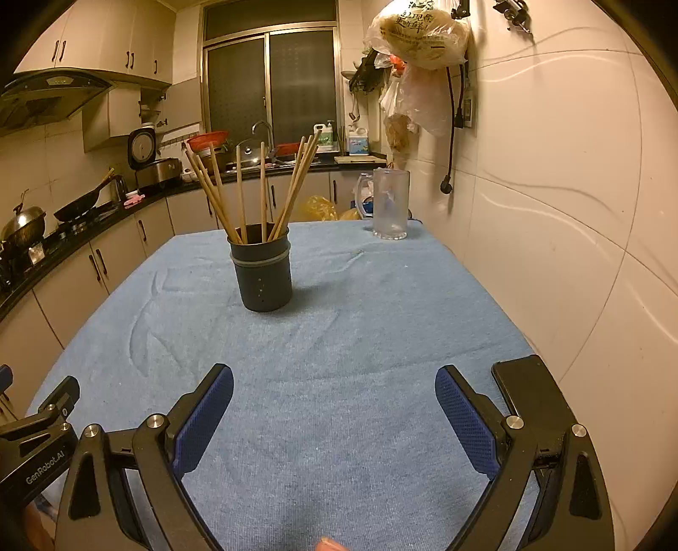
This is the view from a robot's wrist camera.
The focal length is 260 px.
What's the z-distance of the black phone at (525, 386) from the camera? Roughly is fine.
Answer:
20 cm
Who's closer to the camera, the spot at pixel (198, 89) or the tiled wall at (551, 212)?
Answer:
the tiled wall at (551, 212)
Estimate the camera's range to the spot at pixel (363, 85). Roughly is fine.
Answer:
137 cm
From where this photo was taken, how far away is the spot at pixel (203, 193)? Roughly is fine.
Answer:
140 cm
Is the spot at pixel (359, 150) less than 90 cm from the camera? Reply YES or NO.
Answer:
NO
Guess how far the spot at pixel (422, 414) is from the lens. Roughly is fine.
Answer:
21 cm
